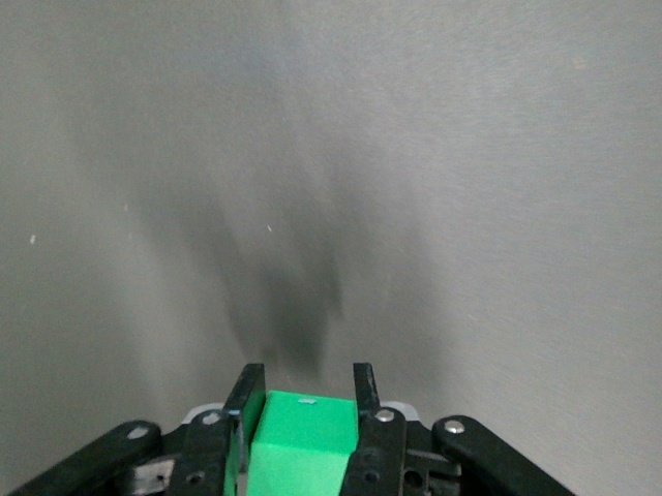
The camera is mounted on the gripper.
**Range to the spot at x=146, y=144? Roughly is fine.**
18 centimeters

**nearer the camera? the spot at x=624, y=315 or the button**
The camera can't see the button from here.

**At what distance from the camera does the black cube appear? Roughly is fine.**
I can't tell, because I don't see any black cube.

